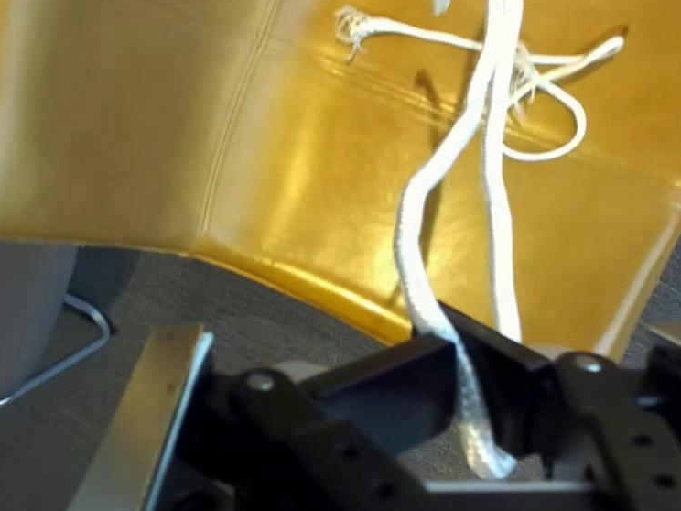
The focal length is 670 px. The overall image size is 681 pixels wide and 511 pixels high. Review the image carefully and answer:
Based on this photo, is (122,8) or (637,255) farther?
(637,255)

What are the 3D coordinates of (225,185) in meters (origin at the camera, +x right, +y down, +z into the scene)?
(-0.107, -0.065, 0.621)

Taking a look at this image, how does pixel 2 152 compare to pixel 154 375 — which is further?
pixel 2 152

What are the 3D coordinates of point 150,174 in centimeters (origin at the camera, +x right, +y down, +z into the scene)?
(-15.4, -6.5, 53.9)

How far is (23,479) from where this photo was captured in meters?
1.748

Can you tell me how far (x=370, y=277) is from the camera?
63.6cm

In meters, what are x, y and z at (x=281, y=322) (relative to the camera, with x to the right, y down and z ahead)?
(-0.137, 0.155, 1.538)

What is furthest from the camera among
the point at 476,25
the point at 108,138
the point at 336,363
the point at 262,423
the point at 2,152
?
the point at 336,363

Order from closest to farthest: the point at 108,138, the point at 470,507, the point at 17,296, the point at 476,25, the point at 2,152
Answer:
the point at 470,507 < the point at 2,152 < the point at 108,138 < the point at 476,25 < the point at 17,296

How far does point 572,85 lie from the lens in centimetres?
57.9

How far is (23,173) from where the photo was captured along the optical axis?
1.392 feet

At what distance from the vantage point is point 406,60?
597 mm

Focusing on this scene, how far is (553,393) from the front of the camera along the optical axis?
0.397 ft

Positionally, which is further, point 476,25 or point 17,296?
point 17,296

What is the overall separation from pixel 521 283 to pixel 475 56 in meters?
0.206

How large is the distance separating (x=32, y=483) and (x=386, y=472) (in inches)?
76.10

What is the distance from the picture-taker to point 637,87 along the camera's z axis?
569 mm

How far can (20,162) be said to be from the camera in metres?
0.419

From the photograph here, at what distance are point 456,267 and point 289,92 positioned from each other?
0.222 meters

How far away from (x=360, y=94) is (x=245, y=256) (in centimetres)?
18.6

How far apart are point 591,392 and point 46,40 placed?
1.278ft

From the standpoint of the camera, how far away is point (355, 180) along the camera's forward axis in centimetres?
62.4

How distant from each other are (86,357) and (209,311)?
1.162 ft
